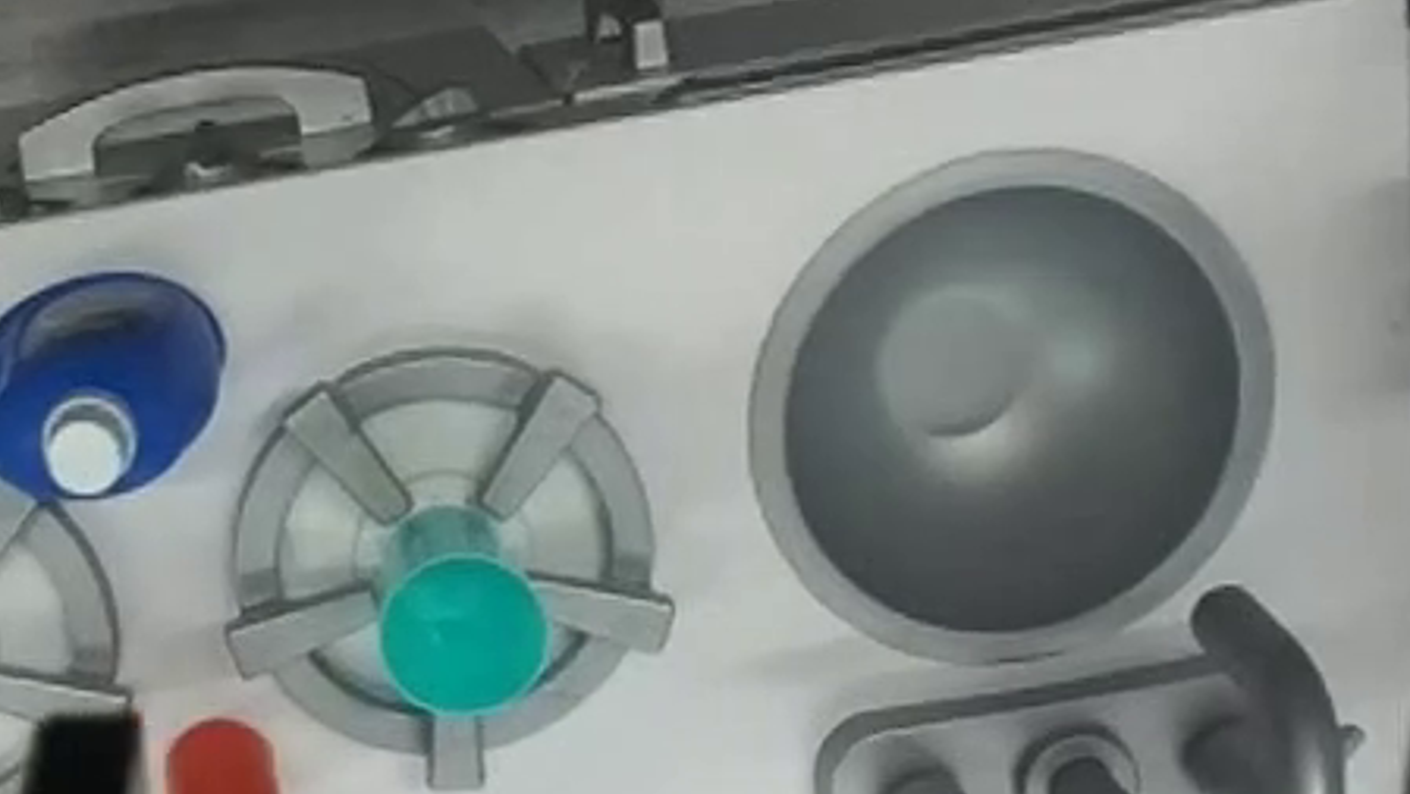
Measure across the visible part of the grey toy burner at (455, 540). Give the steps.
Real size ≈ 13.2 cm
Edge pixels: (271, 680), (608, 424)
Size in pixels = √((608 − 271)² + (680 − 424)²) = 423 px
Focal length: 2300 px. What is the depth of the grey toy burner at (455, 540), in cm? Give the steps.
Distance = focal length × real size / size in pixels = 2300 × 13.2 / 423 = 71.8 cm
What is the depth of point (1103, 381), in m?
0.74
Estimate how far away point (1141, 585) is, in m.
0.74
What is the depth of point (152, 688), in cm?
73.4
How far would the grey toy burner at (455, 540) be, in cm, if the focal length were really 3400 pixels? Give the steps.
Distance = focal length × real size / size in pixels = 3400 × 13.2 / 423 = 106.1 cm
